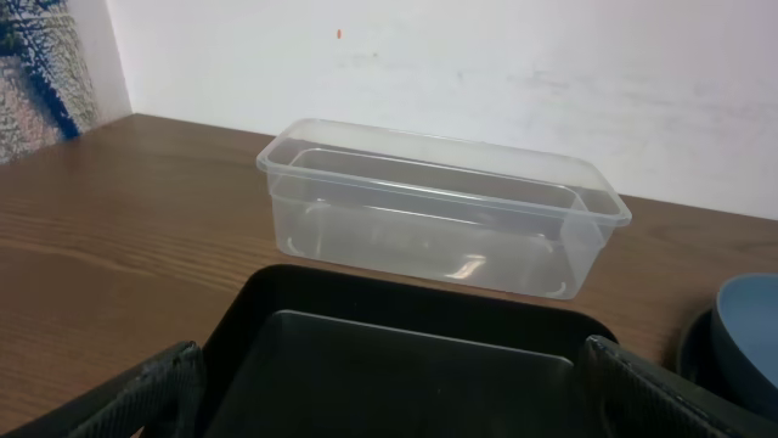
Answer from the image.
Operator: What's the straight-line gap from fingertip to the bowl at (744, 323)? Use cm. No need to be exact. Return JSON.
Robot: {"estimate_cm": 40}
